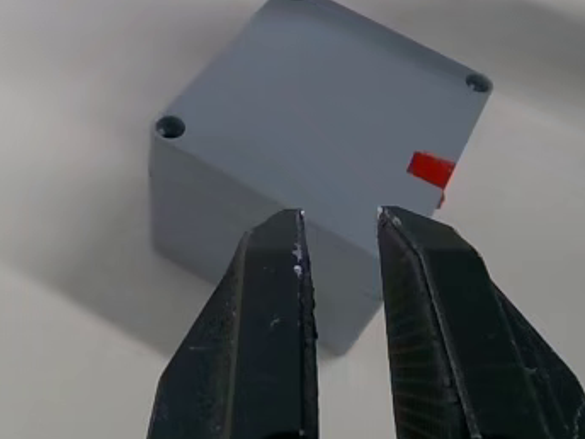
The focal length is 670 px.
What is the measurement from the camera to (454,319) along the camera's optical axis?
0.070 meters

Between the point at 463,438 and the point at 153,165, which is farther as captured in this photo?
the point at 153,165

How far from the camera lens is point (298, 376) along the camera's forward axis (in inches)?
2.47

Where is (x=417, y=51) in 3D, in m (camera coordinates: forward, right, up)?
(0.195, 0.037, 0.049)

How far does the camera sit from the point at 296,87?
178mm

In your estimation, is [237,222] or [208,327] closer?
[208,327]

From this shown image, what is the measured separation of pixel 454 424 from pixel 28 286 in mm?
158

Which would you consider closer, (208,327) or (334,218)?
(208,327)

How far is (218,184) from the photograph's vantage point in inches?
6.42

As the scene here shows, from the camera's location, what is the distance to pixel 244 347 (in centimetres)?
6.6

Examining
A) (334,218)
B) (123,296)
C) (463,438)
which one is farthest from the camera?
(123,296)

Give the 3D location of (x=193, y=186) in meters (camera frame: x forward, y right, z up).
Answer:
(0.169, -0.025, 0.008)

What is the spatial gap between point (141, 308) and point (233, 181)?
0.058m

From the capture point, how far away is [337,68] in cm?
18.5

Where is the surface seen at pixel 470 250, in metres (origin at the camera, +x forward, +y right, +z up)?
(0.080, 0.021, -0.004)

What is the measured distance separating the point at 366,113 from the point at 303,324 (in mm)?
117

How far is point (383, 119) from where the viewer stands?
7.01 inches

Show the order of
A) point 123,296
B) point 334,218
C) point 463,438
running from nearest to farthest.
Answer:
point 463,438 → point 334,218 → point 123,296

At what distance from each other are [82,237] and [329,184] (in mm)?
84

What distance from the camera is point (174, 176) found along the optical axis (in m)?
0.168

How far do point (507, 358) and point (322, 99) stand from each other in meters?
0.121

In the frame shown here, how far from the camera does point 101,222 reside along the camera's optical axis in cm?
20.6
